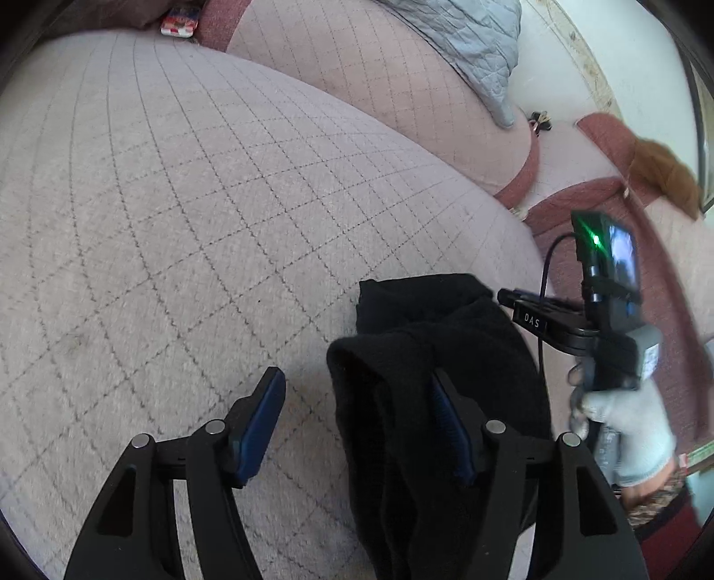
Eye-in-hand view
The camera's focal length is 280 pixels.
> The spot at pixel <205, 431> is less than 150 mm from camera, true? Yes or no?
Yes.
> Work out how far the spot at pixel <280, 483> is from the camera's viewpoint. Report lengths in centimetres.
Roughly 10.3 cm.
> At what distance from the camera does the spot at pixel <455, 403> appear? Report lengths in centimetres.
Roughly 8.8 cm.
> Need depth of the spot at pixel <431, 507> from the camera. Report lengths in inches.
Roughly 3.4 in.
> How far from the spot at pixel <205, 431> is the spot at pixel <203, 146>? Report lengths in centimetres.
Roughly 19.0 cm.
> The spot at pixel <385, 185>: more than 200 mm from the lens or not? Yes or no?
Yes.
